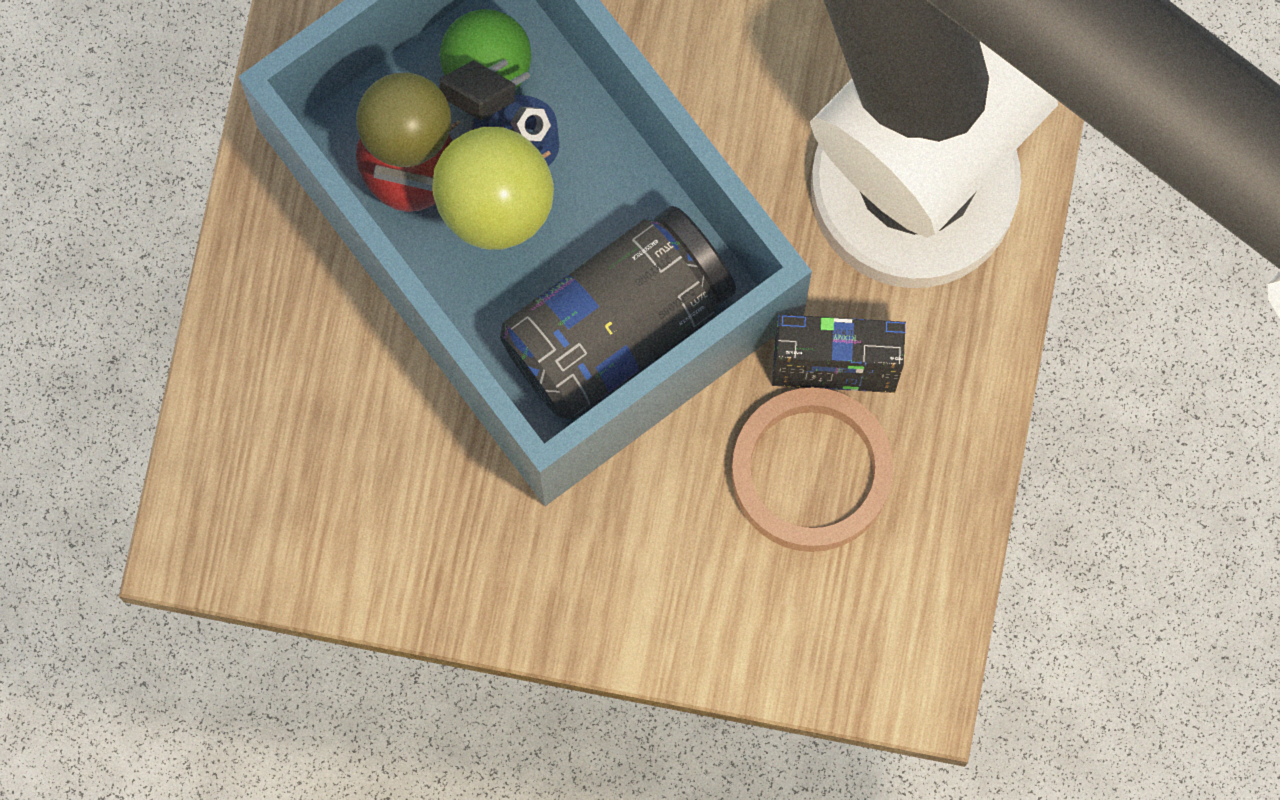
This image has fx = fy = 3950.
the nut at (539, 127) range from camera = 2.39m.
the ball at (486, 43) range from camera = 2.42m.
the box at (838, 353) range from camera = 2.36m.
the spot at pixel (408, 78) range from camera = 2.36m.
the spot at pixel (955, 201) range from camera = 2.26m.
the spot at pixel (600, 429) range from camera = 2.32m.
